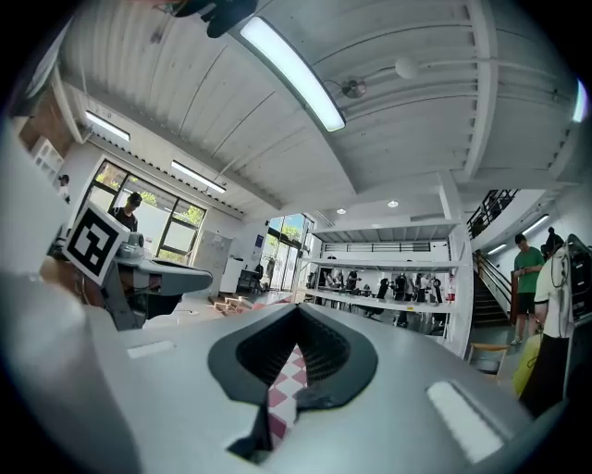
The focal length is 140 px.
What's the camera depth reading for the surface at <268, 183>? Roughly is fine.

That's 2.7 m.

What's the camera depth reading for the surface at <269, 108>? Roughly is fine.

That's 1.3 m.

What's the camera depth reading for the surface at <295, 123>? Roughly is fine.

That's 1.4 m.

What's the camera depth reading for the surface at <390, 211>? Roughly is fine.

That's 5.8 m.

